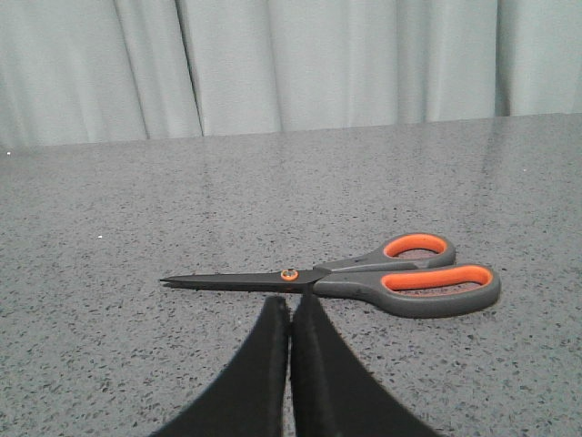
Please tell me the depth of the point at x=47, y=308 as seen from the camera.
The depth is 268 mm.
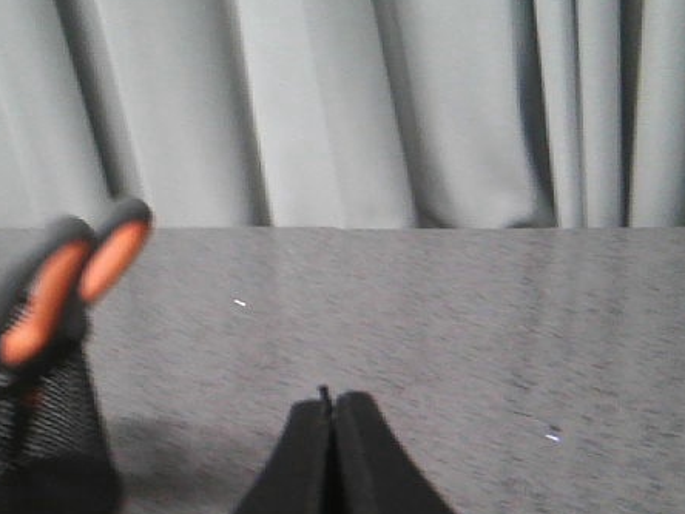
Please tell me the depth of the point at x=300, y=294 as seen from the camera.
The depth is 544 mm.
